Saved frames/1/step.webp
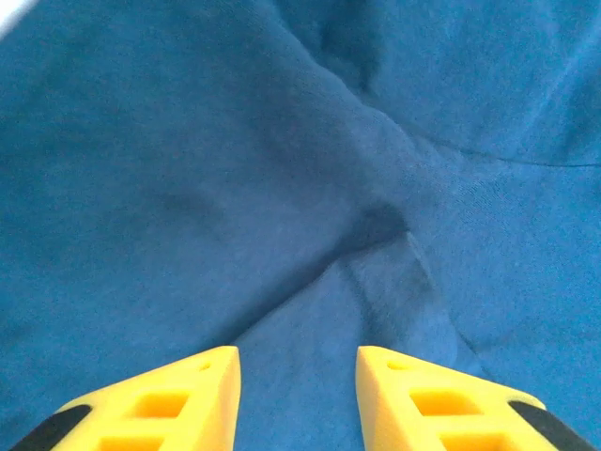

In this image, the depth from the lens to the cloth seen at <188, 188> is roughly thirteen centimetres.
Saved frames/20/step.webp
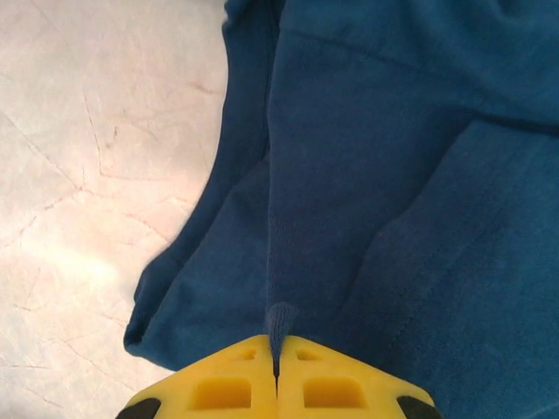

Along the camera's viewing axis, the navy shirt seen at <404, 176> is seventeen centimetres out.
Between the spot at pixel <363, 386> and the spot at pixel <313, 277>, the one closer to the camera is the spot at pixel <363, 386>.
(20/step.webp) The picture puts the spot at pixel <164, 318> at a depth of seventeen centimetres.
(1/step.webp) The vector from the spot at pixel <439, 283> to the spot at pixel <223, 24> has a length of thirteen centimetres.
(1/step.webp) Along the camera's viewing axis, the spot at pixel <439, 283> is sixteen centimetres out.
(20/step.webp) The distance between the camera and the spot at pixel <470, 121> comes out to seventeen centimetres.
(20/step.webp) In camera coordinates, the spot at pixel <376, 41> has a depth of seventeen centimetres.
